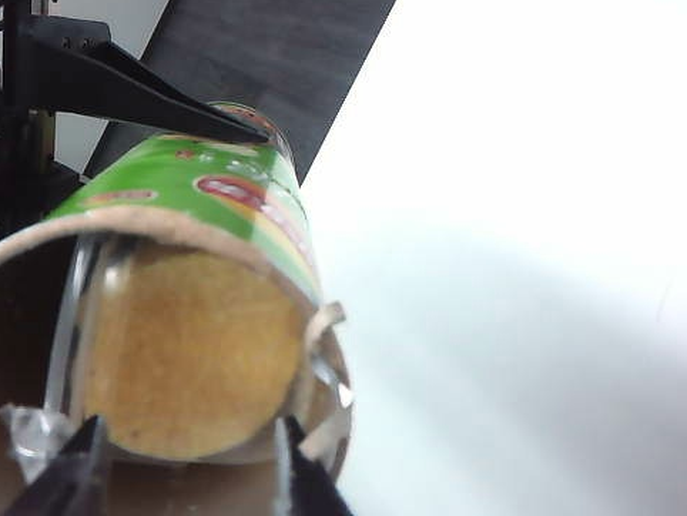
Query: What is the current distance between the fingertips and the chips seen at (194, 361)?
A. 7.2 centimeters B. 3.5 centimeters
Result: B
